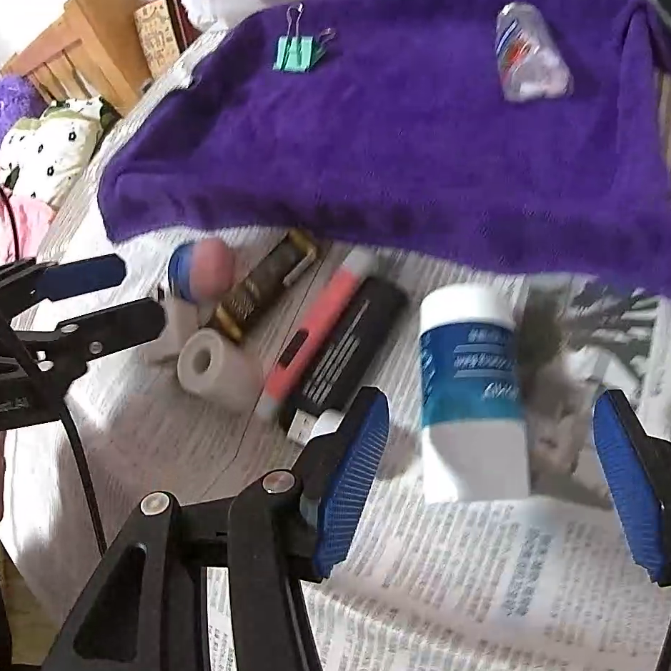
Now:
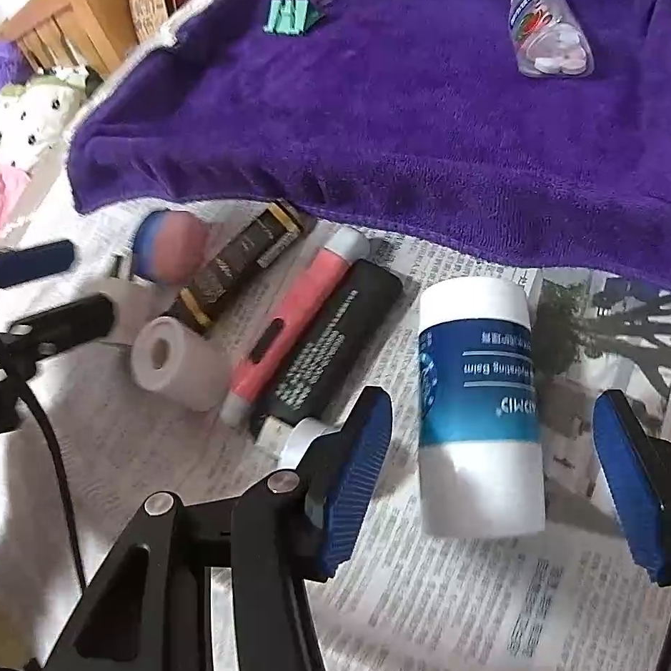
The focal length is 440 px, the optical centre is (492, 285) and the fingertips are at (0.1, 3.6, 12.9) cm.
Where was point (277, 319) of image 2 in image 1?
[302, 329]
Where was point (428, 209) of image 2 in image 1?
[426, 230]
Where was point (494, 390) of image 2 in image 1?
[479, 380]
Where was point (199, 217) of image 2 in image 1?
[227, 244]
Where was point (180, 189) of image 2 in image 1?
[206, 219]
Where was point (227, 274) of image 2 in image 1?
[256, 293]
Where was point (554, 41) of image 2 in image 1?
[537, 66]
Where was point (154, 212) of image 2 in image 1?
[186, 241]
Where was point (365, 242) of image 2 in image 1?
[374, 261]
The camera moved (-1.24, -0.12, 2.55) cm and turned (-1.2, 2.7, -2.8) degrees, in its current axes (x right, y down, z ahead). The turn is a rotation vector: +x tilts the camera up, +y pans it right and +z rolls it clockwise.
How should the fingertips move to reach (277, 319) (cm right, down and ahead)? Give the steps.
Match in image 1: (302, 329)
Lens distortion: too large to triangulate
Depth ≈ 14.5 cm
Right of the camera ≈ -7.7 cm
Down from the camera ≈ 1.2 cm
From the fingertips = (right, down, depth) - fingertips = (-7.7, 1.2, 14.5) - (0.1, 3.6, 12.9) = (-7.8, -2.4, 1.6) cm
Is that point where the fingertips would close? no
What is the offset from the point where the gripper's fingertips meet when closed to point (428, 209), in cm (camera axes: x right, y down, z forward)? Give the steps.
Match in image 1: (426, 230)
Lens distortion: small
Corrected for the turn = (426, 230) rotated by (1.2, -2.7, 2.8) degrees = (407, 216)
Shift in x = 407 - 428 = -21 px
Pixels from centre = 407 - 492 = -85 px
Depth = (focal length * move right - pixels from centre * move ahead) / shift = (440 * (-1.24) - (-85) * 2.55) / (-21) = (-545.6 - (-216.75)) / (-21) = -328.85 / (-21) = 15.7 cm
Right of the camera = (x - centre x) * depth / focal length = (428 - 492) * 15.7 / 440 = -2.3 cm
Down from the camera = (y - centre y) * depth / focal length = (209 - 285) * 15.7 / 440 = -2.7 cm
From the fingertips = (right, down, depth) - fingertips = (-2.3, -2.7, 15.7) - (0.1, 3.6, 12.9) = (-2.4, -6.3, 2.8) cm
Is that point where the fingertips would close? no
